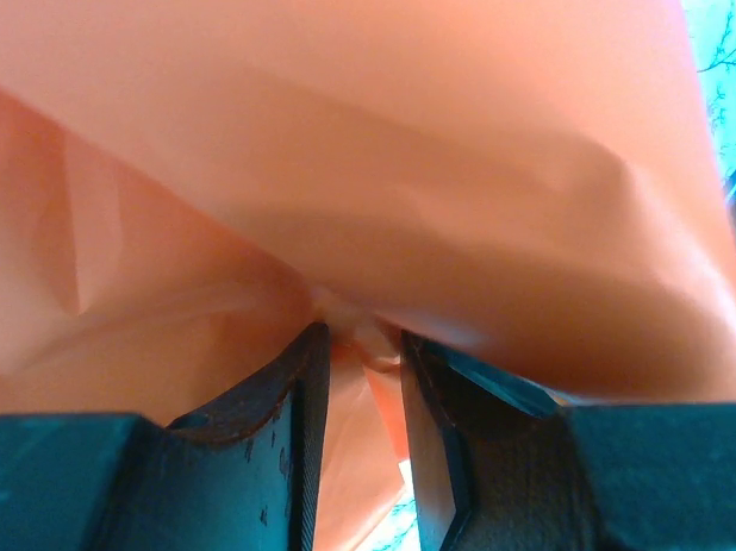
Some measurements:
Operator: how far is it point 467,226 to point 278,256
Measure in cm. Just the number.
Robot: 5.1
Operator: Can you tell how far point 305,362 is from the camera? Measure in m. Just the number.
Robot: 0.109
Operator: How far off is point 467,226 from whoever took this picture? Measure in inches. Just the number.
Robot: 4.1
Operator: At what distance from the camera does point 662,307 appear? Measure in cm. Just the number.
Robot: 8.8
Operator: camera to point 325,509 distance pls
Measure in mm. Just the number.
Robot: 166
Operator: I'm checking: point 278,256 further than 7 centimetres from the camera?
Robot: Yes.
